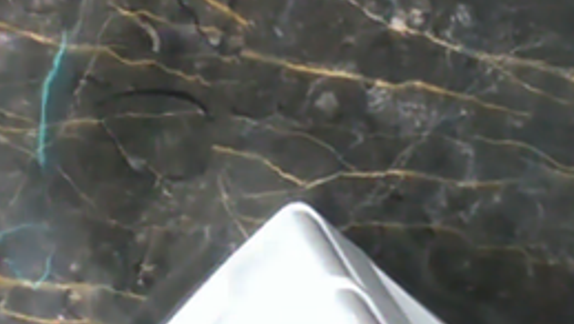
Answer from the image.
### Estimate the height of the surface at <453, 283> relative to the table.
around 0.0cm

